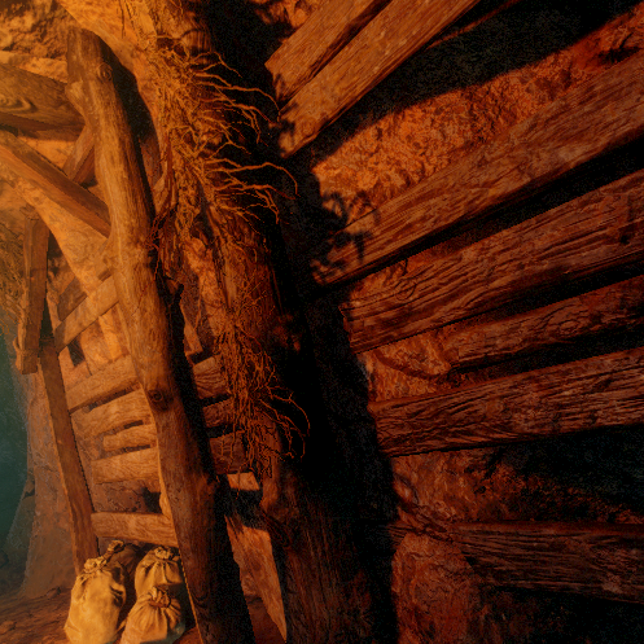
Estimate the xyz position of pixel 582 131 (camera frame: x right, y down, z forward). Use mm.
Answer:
(777, -567, 1313)

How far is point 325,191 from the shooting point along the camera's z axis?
212cm

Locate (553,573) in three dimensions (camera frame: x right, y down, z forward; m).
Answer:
(0.79, 0.86, 1.42)

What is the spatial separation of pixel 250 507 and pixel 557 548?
2367 millimetres

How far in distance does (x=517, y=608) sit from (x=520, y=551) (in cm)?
26

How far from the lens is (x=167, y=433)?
2.54 m

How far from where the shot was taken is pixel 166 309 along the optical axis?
2696 mm

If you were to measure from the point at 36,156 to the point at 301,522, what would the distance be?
3.43 meters

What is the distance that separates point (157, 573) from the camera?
369cm

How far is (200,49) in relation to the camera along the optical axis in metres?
2.08

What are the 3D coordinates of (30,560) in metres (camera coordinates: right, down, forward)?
(-4.02, 3.28, 5.36)

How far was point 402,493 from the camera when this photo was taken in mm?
1816

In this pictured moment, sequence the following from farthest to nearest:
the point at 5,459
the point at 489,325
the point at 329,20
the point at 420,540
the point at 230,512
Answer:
the point at 5,459 → the point at 230,512 → the point at 329,20 → the point at 420,540 → the point at 489,325

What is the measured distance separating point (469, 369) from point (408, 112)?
1.14 metres

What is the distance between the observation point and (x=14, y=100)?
2802mm

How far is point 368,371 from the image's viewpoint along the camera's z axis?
196 centimetres

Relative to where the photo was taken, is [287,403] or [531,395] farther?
[287,403]

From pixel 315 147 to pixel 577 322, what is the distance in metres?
1.46

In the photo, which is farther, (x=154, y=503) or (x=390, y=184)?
(x=154, y=503)

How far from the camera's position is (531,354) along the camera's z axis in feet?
4.80

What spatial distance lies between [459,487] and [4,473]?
11.5m

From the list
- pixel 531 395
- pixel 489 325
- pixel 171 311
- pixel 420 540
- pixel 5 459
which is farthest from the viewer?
pixel 5 459

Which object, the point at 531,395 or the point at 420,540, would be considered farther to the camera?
the point at 420,540
